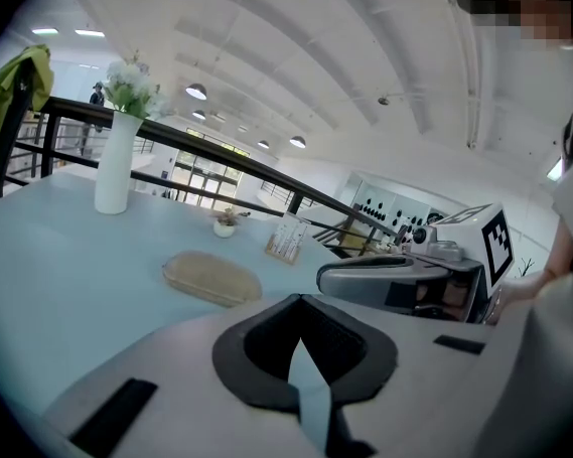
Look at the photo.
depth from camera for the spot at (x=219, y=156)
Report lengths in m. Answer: 0.61 meters
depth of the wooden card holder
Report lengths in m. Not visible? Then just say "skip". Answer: 0.46 meters
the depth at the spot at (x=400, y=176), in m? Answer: 3.29 meters
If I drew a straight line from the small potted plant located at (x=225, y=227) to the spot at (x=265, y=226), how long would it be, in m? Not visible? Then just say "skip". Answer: 0.28 meters
